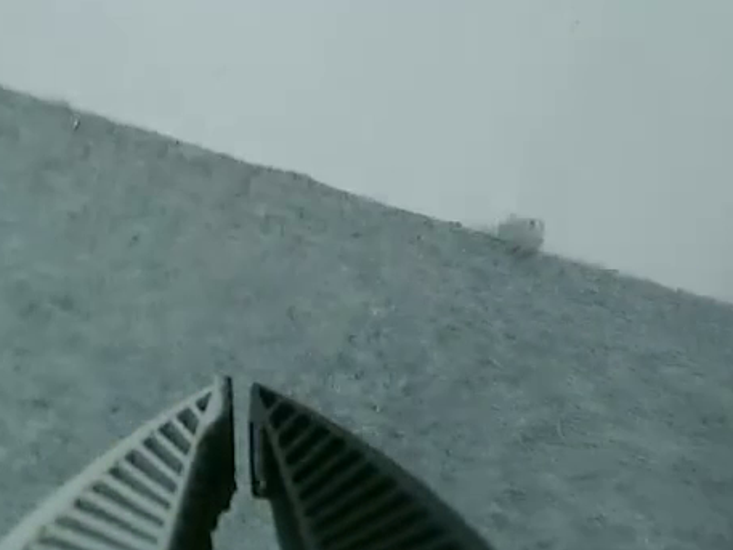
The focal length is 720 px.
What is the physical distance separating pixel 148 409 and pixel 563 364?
8.70 inches

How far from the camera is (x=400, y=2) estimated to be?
41.2cm

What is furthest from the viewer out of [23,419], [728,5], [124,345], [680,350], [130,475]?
[680,350]

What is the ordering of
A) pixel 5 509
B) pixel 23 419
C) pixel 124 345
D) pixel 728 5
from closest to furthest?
pixel 5 509, pixel 23 419, pixel 124 345, pixel 728 5

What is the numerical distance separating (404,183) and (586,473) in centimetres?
21.4

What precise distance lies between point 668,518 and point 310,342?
0.567 ft

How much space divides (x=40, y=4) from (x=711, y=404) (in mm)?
462

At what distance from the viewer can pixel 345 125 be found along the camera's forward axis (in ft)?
1.494

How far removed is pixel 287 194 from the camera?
0.459 meters

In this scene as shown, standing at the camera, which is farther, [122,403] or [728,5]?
[728,5]

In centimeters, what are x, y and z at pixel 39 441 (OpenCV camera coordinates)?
(-11.9, 6.1, 25.7)

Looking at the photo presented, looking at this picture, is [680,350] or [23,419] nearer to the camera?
[23,419]

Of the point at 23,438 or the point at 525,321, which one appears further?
the point at 525,321

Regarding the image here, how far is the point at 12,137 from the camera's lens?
0.418 metres

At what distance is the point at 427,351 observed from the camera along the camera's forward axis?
372 mm

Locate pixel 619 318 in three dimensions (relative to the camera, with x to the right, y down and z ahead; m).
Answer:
(0.151, 0.026, 0.448)

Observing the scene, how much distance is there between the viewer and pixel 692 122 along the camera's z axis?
418 millimetres

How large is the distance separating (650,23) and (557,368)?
7.40 inches

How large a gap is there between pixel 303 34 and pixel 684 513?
1.047ft

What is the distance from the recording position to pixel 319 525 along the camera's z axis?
3.65 inches

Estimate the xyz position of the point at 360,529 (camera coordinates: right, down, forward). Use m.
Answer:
(-0.001, 0.032, 0.092)

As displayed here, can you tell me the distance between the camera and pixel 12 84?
0.484 metres

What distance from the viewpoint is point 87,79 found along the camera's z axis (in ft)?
1.548
